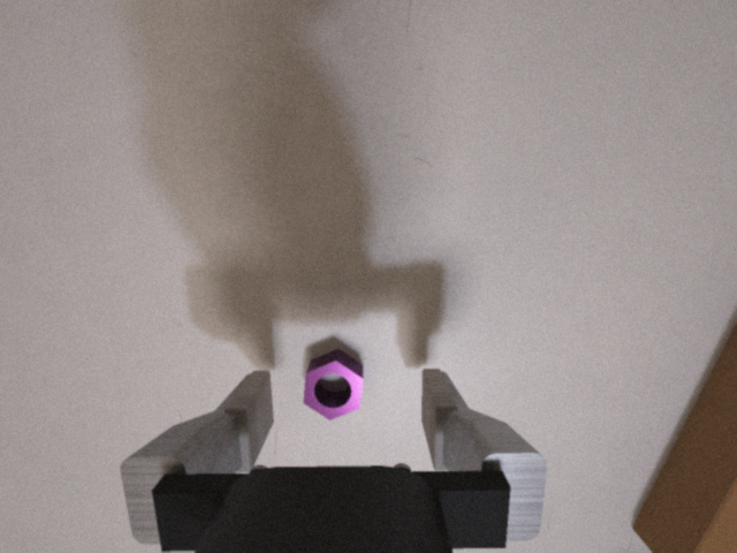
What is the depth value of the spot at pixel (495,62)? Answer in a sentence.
The range from the camera to the spot at pixel (495,62) is 132mm.
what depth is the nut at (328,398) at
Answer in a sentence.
The z-distance from the camera to the nut at (328,398) is 154mm.
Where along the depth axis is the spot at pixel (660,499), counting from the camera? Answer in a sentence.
Seen from the camera, the spot at pixel (660,499) lies at a depth of 166mm.
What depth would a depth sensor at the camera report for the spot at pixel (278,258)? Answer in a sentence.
Along the camera's viewing axis, the spot at pixel (278,258) is 147mm out.
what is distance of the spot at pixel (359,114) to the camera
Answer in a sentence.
The estimated depth of the spot at pixel (359,114) from the camera is 135mm.
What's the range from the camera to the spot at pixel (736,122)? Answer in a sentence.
The distance between the lens and the spot at pixel (736,122) is 137mm.
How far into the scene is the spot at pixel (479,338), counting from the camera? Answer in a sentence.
The distance from the camera to the spot at pixel (479,338) comes out to 155mm.
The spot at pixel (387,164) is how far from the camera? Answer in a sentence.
The spot at pixel (387,164) lies at roughly 139mm from the camera.
